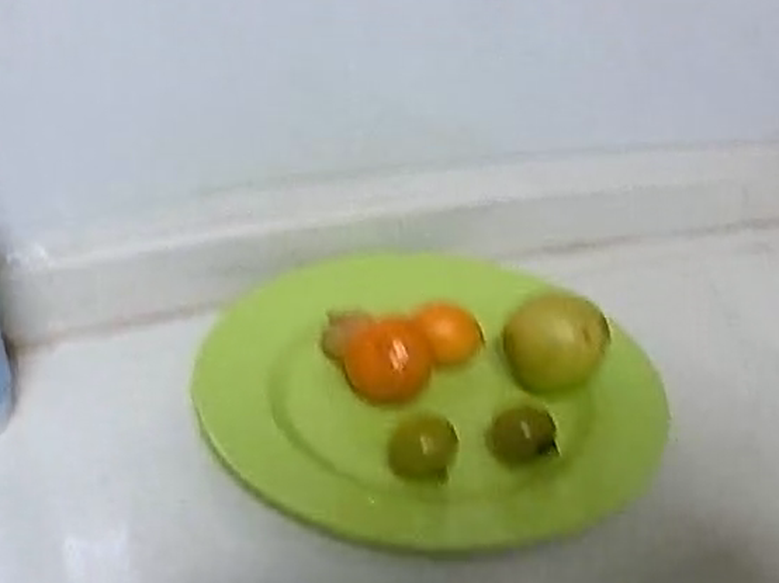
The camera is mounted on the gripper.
**For the pale green round fruit seen at (556, 340), the stationary target, which direction must the green plate seen at (303, 488) be moved horizontally in the image?
(A) right
(B) left**
(A) right

**Which way, up or down in the image, would the green plate seen at (303, 488) have to slide to end up at the pale green round fruit seen at (556, 340)?
(A) up
(B) down**
(A) up

**Is the pale green round fruit seen at (556, 340) narrow enough to fit between gripper fingers opened all the way to 0.028 m?
(A) Yes
(B) No**
(B) No

